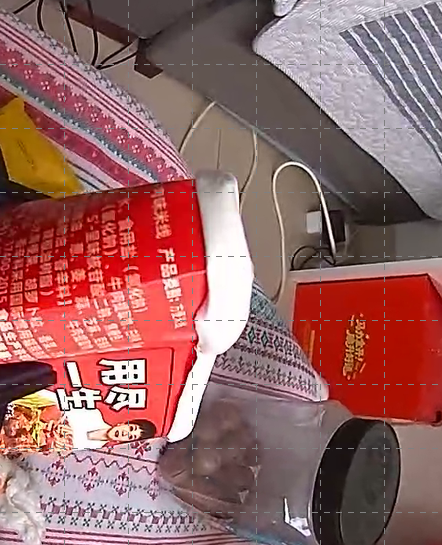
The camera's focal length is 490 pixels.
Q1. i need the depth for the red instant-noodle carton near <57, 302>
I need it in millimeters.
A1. 82 millimetres.

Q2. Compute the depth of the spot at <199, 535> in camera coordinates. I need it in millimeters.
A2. 382 millimetres.

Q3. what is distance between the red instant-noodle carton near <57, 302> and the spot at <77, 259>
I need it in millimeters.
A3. 9 millimetres.

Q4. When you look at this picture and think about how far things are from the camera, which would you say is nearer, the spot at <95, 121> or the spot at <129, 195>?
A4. The spot at <129, 195>.

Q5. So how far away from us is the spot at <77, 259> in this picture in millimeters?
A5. 85 millimetres.

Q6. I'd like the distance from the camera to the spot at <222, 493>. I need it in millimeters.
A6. 321 millimetres.

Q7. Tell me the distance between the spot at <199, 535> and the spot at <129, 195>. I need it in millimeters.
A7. 380 millimetres.

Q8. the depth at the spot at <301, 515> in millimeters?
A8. 273 millimetres.

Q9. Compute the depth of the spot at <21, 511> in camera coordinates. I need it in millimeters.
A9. 238 millimetres.

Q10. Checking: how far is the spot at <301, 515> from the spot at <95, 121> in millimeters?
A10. 305 millimetres.

